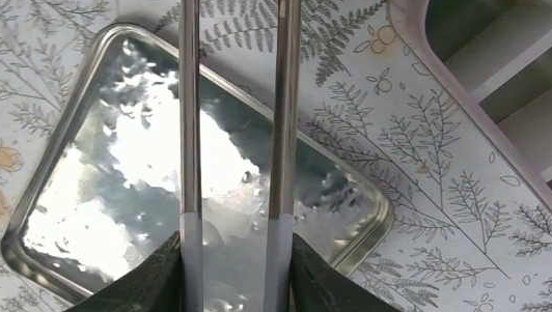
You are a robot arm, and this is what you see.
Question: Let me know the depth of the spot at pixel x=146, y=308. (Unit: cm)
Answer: 7.9

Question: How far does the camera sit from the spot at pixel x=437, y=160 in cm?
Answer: 24.4

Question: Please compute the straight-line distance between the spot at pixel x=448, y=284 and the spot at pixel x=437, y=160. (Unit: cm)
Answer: 8.4

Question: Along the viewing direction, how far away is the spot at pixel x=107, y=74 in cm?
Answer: 23.0

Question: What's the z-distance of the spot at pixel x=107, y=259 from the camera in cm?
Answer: 27.6

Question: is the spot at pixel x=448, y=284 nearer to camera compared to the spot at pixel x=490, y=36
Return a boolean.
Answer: False

